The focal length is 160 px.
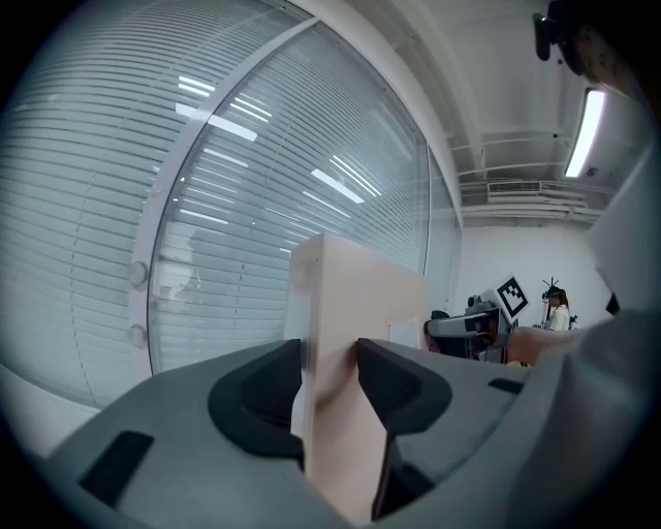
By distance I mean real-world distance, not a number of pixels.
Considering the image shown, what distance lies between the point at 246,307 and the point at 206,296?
79 millimetres

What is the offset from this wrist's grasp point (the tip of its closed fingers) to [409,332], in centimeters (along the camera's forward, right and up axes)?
(3.2, 7.2, -1.7)

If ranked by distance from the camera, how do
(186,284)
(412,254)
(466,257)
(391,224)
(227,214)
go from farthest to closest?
1. (466,257)
2. (412,254)
3. (391,224)
4. (227,214)
5. (186,284)

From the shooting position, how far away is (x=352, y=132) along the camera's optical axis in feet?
1.44

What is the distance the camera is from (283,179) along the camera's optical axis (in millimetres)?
312

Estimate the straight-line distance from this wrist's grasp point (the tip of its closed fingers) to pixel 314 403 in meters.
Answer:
0.05

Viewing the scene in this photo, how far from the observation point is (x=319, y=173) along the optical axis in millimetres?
371

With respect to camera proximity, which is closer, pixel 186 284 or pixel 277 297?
pixel 186 284

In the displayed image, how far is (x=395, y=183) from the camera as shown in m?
0.62

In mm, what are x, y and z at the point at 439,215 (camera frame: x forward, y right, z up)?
(1120, 906, 406)

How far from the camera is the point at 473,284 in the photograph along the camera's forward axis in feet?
6.96

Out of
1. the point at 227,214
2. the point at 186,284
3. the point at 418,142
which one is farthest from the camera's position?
the point at 418,142

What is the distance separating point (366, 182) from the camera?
49.1cm

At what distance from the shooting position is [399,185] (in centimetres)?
64.6

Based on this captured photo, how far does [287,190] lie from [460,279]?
307.5 centimetres

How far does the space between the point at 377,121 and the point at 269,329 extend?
87.1 centimetres

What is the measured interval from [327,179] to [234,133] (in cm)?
24.7

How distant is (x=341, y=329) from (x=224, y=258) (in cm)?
25.3

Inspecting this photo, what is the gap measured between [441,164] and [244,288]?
1.91 m

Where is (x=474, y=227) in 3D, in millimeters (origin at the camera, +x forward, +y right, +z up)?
(2191, 2590, 652)

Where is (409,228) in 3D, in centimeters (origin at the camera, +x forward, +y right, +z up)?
(72.3, 39.3, 17.6)

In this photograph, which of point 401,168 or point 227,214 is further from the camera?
point 401,168

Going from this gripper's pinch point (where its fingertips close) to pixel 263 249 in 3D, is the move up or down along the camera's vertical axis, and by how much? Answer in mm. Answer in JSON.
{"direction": "up", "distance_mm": 82}

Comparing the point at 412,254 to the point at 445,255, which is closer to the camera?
the point at 412,254

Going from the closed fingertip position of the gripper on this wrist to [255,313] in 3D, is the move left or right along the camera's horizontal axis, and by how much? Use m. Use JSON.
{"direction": "left", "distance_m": 0.161}

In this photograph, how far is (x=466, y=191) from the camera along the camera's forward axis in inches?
87.54

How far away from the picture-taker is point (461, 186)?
7.282 feet
